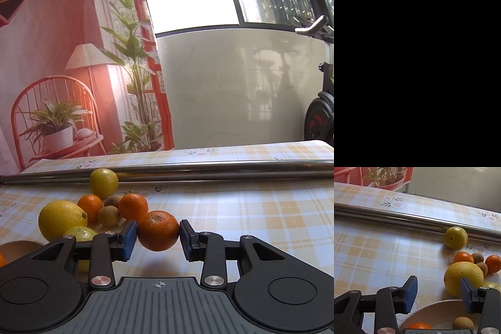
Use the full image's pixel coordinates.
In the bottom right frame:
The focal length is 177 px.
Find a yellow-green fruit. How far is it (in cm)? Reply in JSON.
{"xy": [455, 237], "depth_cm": 32.8}
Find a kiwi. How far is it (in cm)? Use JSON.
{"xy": [463, 323], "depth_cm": 20.8}
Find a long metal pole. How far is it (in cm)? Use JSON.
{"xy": [394, 216], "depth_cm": 34.9}
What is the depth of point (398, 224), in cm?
35.4
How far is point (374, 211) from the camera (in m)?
0.34
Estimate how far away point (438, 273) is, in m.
0.30
